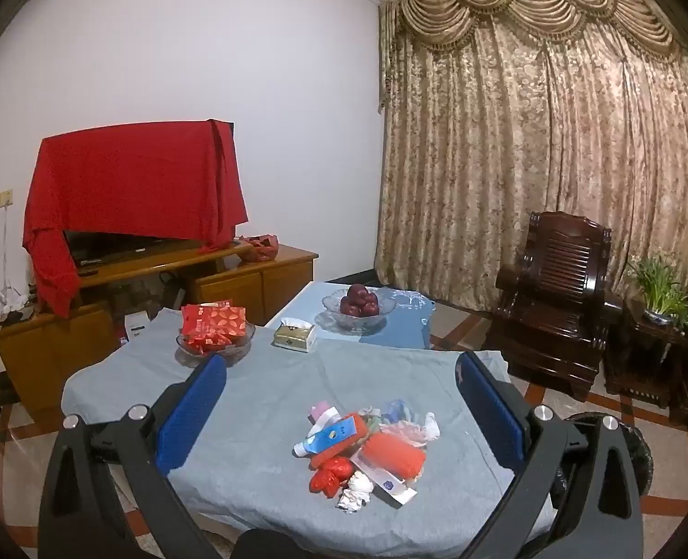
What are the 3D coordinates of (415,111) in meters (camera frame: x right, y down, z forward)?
(0.695, -1.627, 2.318)

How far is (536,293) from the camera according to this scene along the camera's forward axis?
5.479 feet

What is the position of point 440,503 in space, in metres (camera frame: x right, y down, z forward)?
(0.165, 0.381, 0.342)

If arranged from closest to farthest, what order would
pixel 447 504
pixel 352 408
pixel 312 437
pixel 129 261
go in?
pixel 447 504 → pixel 312 437 → pixel 352 408 → pixel 129 261

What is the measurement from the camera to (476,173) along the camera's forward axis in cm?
208.3

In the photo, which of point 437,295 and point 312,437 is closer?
point 312,437

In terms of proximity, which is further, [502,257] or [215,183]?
[502,257]

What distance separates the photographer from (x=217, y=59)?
1239 millimetres

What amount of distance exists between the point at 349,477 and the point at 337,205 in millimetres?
2206

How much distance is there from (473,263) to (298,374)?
2.03m

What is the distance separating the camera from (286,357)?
2.598 feet

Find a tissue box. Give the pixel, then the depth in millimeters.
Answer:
(295,335), 822 millimeters

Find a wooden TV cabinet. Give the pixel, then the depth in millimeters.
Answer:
(157,289), 1406 millimeters

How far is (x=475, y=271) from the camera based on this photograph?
227.0 centimetres

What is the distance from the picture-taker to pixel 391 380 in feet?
2.30

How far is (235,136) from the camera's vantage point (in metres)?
1.53

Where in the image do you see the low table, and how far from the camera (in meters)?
(257,407), 0.582 meters

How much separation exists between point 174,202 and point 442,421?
1390 mm

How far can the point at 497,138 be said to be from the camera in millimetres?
1867

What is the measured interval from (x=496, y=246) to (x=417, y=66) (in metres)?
1.95
